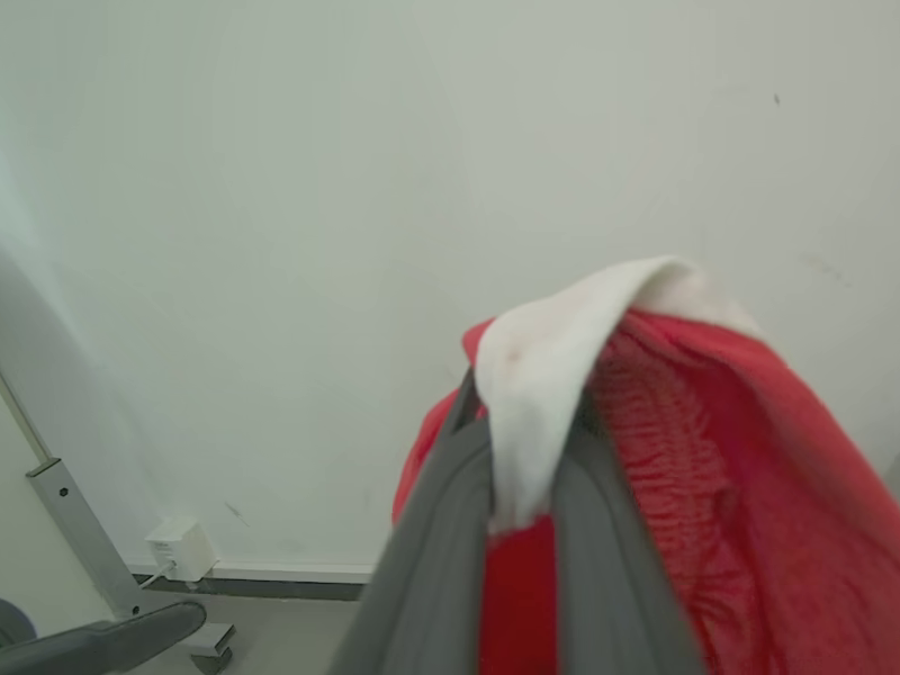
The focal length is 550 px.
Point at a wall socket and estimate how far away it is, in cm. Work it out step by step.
Position in the image: (180, 548)
Endpoints: (169, 520), (195, 583)
Span in the image = sqrt((195 - 169)**2 + (583 - 520)**2) = 68 px
Actual span ~ 11.6 cm
Depth = focal length * actual span / span in the image = 550 * 11.6 / 68 = 93.8 cm
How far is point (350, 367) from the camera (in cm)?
71.2
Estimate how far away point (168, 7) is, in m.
0.59
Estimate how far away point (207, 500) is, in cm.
90.5
